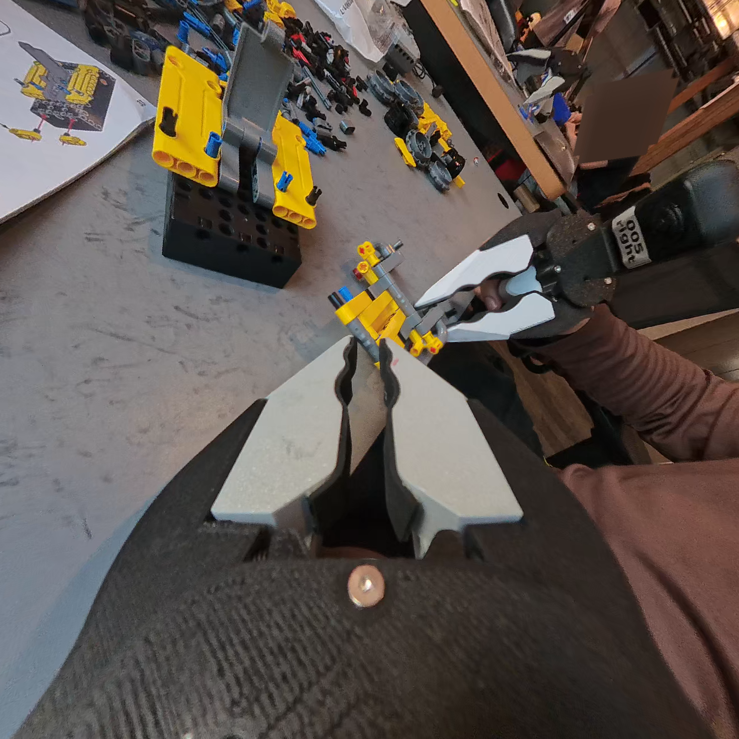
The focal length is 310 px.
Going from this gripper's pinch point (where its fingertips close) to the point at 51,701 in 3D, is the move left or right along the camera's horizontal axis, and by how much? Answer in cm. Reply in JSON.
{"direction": "left", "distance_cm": 4.3}

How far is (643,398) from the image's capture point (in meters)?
0.384

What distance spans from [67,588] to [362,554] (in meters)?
0.101

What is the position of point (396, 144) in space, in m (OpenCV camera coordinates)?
(0.031, -0.257, 0.354)

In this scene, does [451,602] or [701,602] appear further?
[701,602]

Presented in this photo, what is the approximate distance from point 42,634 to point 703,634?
1.113 feet

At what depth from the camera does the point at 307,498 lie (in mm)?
67

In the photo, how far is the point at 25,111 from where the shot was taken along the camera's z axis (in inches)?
4.84

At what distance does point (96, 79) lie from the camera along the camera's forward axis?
0.481ft

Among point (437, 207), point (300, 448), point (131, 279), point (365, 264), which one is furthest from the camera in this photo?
point (437, 207)

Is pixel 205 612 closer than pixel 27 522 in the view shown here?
Yes

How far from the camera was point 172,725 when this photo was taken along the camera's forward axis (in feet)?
0.123

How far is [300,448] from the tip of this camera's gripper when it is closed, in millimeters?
83

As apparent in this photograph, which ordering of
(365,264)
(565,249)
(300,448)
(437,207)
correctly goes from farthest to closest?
(437,207)
(565,249)
(365,264)
(300,448)

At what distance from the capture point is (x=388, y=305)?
202 millimetres

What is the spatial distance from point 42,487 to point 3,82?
6.24 inches

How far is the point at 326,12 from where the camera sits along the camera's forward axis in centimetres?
36.4

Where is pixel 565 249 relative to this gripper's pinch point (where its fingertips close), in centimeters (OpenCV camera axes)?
(15.0, -7.7, 8.5)

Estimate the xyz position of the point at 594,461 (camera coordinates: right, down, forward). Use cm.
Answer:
(35.8, 14.6, 49.4)

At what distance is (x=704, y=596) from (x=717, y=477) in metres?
0.128

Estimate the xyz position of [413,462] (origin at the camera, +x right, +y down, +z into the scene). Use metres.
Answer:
(0.011, 0.023, 0.075)

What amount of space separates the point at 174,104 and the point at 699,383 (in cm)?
55.0

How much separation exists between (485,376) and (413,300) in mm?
242

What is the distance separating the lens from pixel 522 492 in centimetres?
6.8

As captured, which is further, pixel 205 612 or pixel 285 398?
pixel 285 398

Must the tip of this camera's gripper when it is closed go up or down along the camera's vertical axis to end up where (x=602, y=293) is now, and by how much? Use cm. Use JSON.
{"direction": "up", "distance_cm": 4.4}

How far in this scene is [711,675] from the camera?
0.187 m
